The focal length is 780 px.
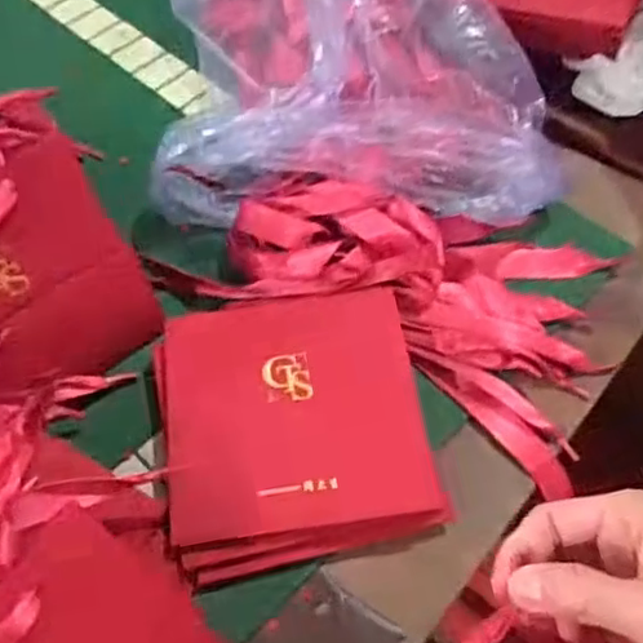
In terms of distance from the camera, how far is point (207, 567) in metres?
0.393

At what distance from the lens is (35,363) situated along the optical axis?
1.425 ft

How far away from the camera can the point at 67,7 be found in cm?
67.6

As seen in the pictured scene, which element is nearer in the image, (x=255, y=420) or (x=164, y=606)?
(x=164, y=606)

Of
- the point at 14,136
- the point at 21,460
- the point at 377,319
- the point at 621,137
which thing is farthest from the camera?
the point at 621,137

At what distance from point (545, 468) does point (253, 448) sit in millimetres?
167

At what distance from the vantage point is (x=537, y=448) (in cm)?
44.9

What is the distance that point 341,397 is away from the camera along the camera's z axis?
1.419 ft

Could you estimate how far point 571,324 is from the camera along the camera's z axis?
490 mm

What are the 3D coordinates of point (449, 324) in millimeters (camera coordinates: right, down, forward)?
(77, 2, 469)

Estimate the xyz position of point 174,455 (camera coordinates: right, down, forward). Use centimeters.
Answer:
(-8.0, 7.3, 41.9)

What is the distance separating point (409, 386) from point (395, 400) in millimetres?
13

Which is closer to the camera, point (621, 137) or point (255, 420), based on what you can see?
point (255, 420)

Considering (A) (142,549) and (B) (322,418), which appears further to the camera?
(B) (322,418)

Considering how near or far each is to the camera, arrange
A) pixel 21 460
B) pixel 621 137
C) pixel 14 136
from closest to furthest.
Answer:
pixel 21 460, pixel 14 136, pixel 621 137

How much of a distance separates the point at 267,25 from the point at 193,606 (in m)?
0.437

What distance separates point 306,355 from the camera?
44.9 cm

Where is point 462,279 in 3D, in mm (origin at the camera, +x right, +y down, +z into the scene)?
(89, -26, 495)

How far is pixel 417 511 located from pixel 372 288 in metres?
0.138

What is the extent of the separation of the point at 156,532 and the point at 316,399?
11.2 centimetres

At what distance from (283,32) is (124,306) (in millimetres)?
271

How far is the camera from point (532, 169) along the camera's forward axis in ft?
1.589

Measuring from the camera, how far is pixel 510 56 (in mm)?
518
